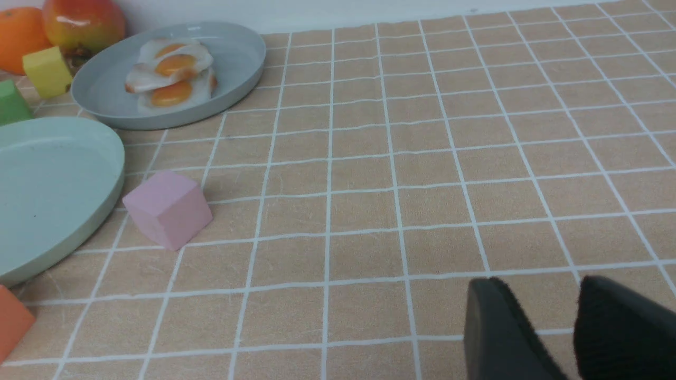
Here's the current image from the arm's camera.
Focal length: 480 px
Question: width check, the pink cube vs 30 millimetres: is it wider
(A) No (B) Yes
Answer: B

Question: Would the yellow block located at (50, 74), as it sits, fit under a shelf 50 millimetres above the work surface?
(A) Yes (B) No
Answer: A

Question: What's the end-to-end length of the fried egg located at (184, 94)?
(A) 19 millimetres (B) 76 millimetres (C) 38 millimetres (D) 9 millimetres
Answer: B

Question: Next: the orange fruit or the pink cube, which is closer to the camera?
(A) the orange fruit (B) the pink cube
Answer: B

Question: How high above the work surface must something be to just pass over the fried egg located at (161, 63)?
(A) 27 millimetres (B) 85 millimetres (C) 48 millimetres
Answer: A

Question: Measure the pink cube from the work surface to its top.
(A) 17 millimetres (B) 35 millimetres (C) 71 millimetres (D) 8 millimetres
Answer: B

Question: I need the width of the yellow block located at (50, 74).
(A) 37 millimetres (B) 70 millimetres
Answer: A

